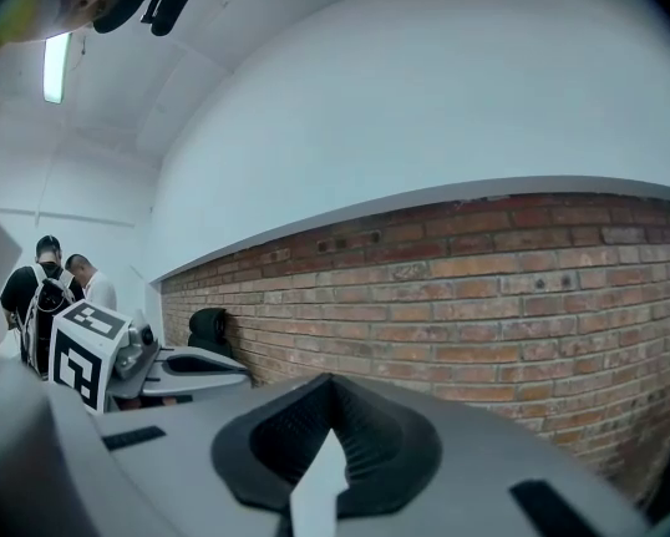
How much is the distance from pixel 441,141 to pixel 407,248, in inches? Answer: 11.2 inches
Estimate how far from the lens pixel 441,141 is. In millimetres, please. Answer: 354 millimetres
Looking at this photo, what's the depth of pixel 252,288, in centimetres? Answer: 82.0 centimetres
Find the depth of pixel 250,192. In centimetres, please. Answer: 65.0 centimetres
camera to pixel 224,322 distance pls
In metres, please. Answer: 0.906 metres
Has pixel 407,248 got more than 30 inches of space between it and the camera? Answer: no
